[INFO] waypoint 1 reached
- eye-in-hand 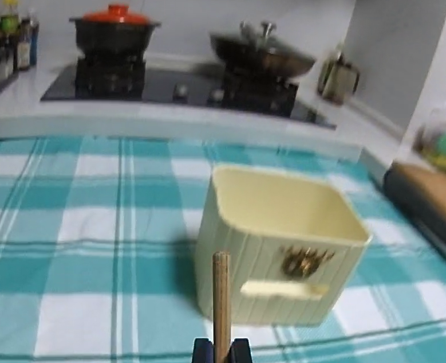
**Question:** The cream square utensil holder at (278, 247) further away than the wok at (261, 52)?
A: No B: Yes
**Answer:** A

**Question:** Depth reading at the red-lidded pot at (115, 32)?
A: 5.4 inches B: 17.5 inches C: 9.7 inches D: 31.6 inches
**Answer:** D

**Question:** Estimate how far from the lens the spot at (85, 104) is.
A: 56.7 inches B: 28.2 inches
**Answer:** B

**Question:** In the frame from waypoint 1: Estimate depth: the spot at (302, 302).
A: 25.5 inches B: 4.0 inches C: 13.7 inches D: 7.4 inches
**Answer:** C

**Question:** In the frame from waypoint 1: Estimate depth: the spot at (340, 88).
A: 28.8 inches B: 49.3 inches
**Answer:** B

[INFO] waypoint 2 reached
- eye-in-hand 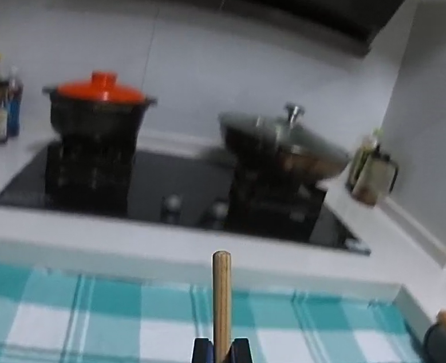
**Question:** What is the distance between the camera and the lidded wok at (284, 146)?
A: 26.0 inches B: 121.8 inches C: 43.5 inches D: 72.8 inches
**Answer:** A

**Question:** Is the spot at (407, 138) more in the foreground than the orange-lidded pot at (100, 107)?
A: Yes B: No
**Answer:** B

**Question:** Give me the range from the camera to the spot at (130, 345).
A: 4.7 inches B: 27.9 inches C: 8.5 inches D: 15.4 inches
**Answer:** D

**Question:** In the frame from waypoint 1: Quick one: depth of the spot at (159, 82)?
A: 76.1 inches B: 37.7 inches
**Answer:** B

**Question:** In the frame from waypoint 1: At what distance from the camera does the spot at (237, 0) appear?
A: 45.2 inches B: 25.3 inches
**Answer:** A

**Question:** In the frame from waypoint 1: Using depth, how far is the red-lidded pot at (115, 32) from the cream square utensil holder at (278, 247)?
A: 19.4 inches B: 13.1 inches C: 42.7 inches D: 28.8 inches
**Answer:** D

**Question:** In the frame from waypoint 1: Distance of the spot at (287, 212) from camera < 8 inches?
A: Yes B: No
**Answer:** B

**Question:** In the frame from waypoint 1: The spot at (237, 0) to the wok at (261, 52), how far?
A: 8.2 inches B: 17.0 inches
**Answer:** B

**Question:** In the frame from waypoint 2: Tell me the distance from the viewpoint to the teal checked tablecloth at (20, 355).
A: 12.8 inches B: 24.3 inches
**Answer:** A

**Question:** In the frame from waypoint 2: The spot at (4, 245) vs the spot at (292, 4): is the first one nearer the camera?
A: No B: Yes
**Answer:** B

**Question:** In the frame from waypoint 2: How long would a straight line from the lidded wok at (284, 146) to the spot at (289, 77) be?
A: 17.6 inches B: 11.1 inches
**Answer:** A

